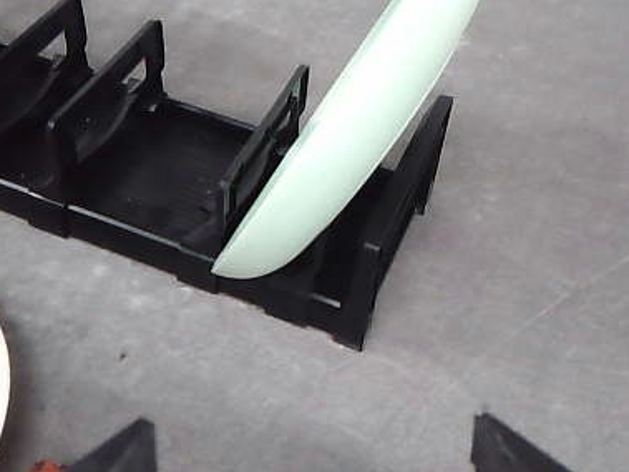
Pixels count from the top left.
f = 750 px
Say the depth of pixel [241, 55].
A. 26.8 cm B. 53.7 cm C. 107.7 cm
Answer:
B
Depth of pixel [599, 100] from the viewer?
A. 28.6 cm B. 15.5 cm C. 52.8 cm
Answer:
C
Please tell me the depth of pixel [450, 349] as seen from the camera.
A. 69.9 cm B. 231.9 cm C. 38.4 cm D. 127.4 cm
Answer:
C
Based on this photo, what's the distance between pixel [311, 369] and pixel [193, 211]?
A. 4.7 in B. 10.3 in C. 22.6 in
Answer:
A
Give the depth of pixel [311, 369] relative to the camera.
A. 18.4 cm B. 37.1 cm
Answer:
B
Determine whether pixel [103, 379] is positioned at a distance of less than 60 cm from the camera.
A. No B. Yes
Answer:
B
